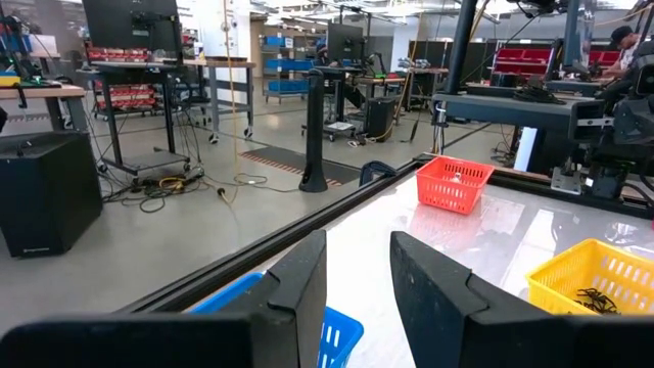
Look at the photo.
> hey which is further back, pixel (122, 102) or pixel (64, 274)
It would be pixel (122, 102).
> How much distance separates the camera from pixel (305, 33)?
Roughly 16.2 ft from the viewpoint.
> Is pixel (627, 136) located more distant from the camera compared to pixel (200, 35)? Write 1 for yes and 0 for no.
0
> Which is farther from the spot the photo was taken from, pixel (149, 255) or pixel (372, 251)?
Pixel (149, 255) is deeper.
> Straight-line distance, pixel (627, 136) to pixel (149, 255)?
Around 7.1 ft, point to point.
